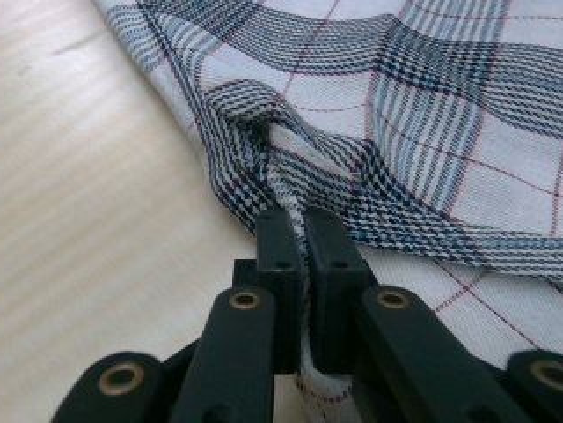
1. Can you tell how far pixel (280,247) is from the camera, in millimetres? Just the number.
83
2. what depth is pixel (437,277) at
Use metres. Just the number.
0.099
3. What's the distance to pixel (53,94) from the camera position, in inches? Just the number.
5.8
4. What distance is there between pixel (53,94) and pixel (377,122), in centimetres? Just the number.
12.6
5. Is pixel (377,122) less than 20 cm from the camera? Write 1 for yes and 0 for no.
1
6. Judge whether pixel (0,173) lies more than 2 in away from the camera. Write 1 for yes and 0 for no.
1
